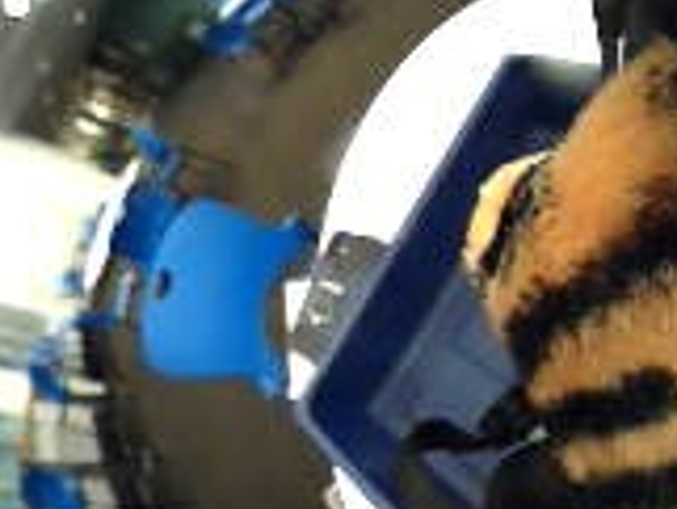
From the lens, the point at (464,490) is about 9 inches away.
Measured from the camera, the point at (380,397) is 13 inches away.
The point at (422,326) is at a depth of 13 inches.
